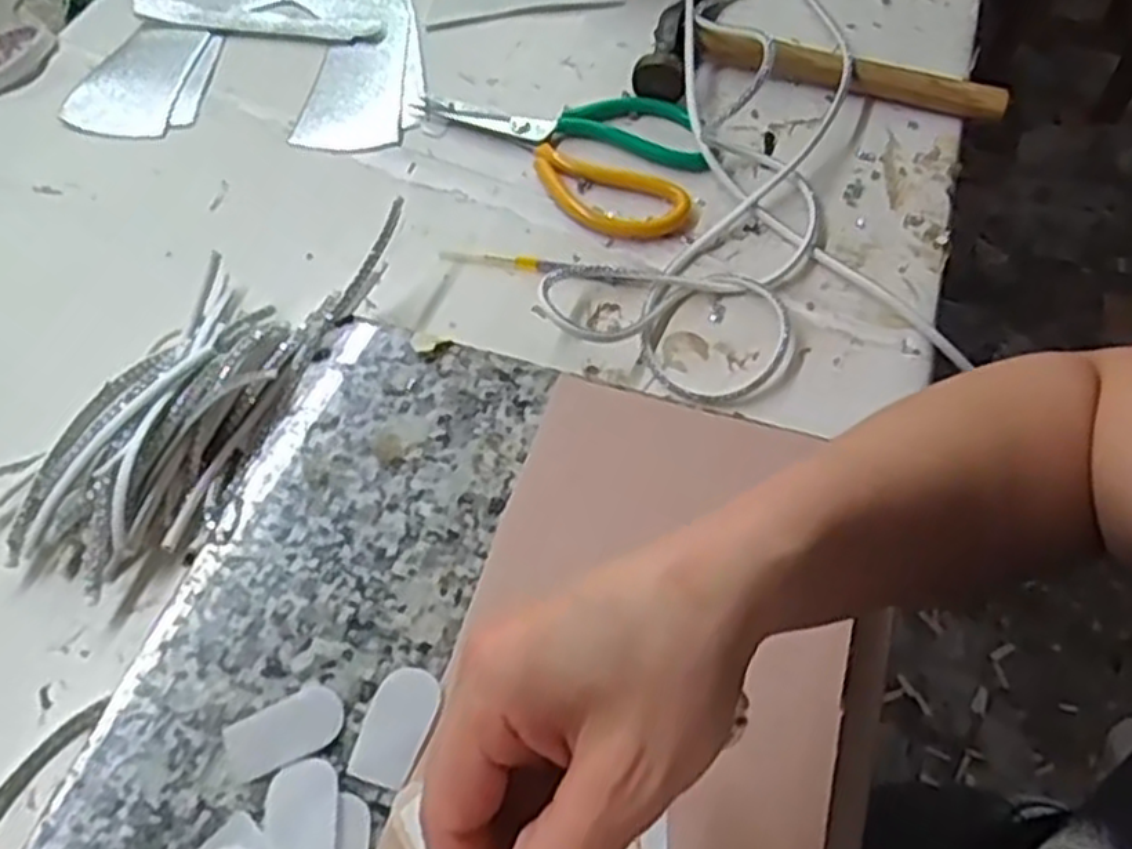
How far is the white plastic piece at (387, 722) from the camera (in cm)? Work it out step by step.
Endpoints: (422, 669), (369, 786)
Physical size: about 5.0 cm
Size in pixels = sqrt((422 - 369)^2 + (786 - 669)^2) = 128 px
Focal length: about 940 px
Depth = focal length * physical size / size in pixels = 940 * 5.0 / 128 = 36.7 cm
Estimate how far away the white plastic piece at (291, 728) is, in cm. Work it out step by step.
Endpoints: (226, 763), (343, 705)
Physical size: about 5.0 cm
Size in pixels = sqrt((343 - 226)^2 + (763 - 705)^2) = 131 px
Depth = focal length * physical size / size in pixels = 940 * 5.0 / 131 = 35.9 cm
